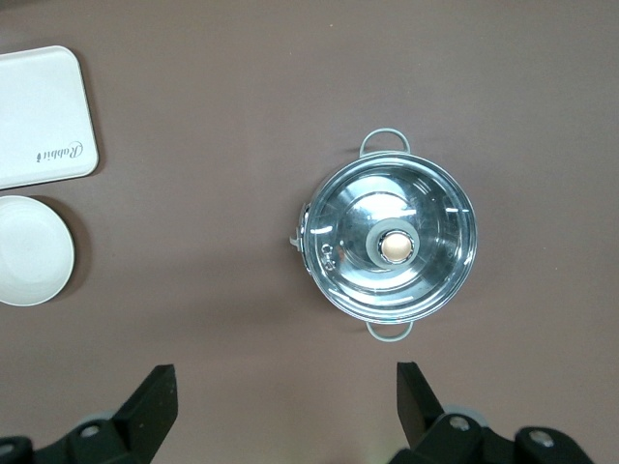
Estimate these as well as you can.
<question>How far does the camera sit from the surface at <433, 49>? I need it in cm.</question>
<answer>61.4</answer>
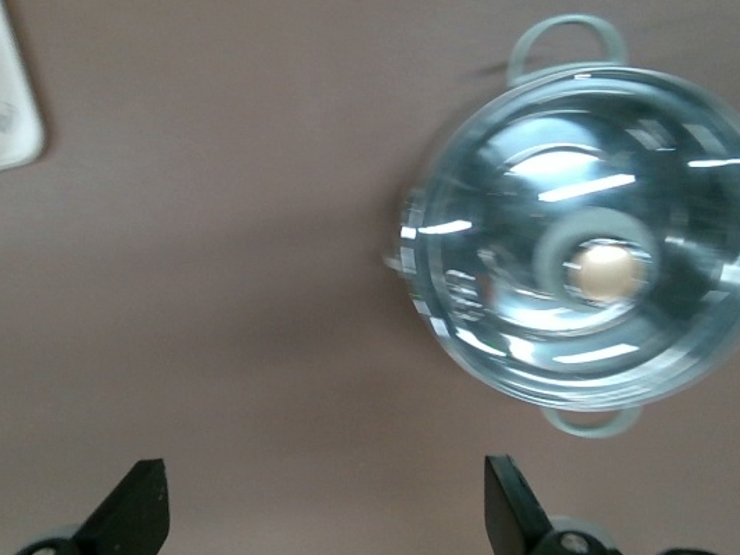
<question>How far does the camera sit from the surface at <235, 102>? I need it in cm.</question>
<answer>51.0</answer>
